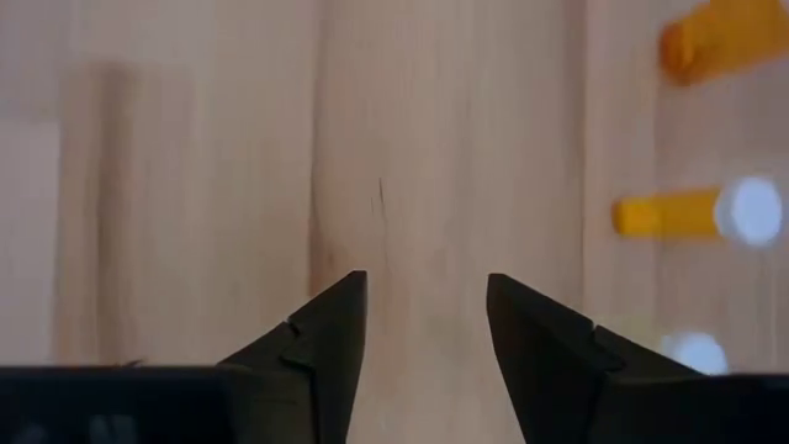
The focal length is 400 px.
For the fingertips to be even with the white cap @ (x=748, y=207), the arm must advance six centimetres.
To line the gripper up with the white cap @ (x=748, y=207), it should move thirteen centimetres to the right and one centimetre up.
